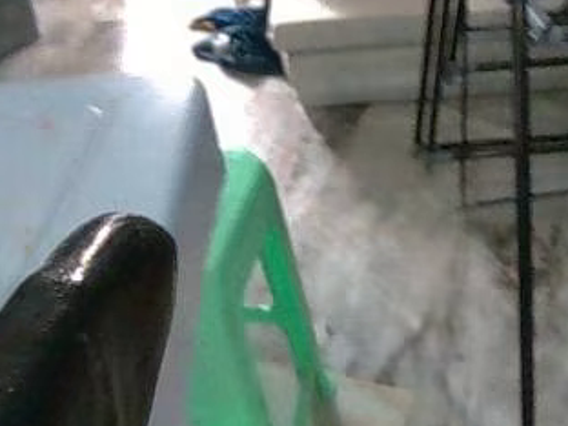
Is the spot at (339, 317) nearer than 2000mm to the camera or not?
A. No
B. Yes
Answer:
B.
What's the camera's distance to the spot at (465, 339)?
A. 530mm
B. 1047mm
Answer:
B.
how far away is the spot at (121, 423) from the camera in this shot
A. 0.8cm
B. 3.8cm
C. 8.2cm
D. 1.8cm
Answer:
C.
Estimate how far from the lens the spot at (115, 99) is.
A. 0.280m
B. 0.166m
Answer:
A.
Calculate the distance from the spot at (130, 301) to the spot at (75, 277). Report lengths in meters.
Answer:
0.008m.
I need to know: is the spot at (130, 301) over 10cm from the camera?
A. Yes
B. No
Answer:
B.
